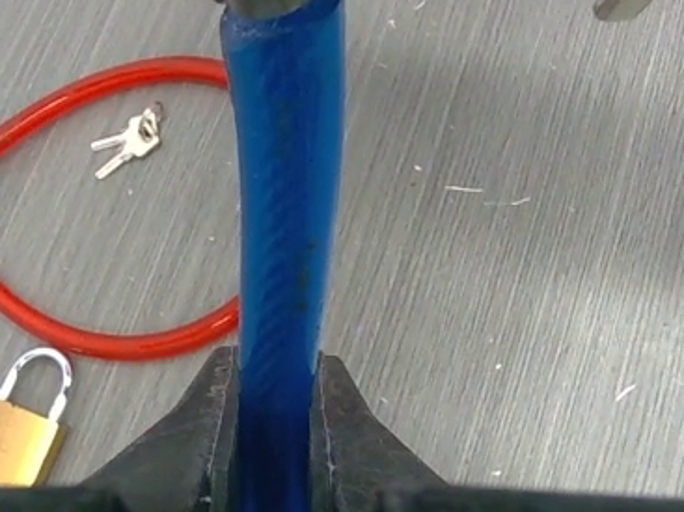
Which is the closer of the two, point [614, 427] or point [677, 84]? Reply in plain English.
Point [614, 427], I think.
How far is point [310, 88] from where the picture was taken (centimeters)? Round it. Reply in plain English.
Its depth is about 8 cm.
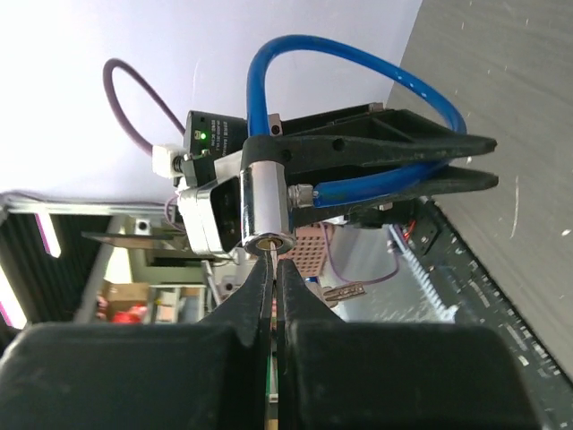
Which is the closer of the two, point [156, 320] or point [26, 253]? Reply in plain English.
Point [26, 253], I think.
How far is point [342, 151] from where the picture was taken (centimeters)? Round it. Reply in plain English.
Its depth is about 21 cm.
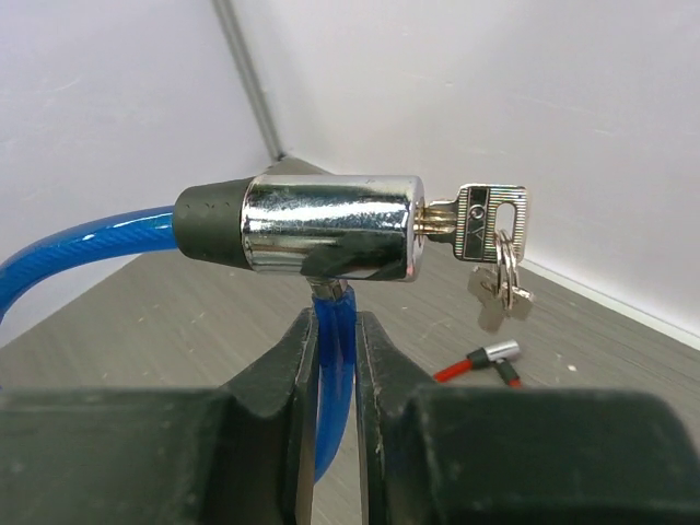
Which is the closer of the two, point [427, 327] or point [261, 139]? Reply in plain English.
Point [427, 327], I think.
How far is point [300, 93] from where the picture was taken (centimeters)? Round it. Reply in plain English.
Its depth is about 81 cm.
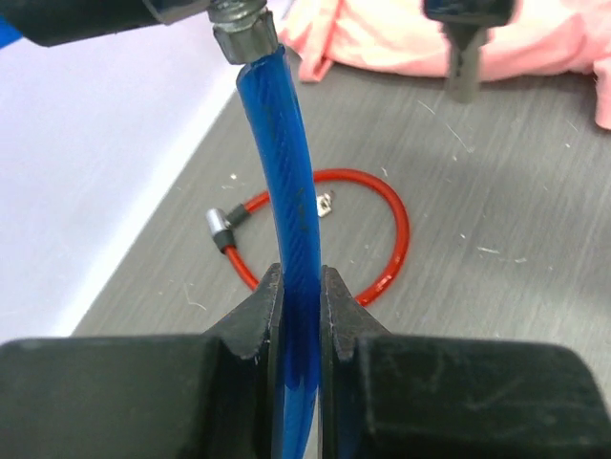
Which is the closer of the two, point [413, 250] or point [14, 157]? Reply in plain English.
Point [413, 250], I think.
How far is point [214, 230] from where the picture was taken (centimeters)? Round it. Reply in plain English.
Its depth is about 45 cm.
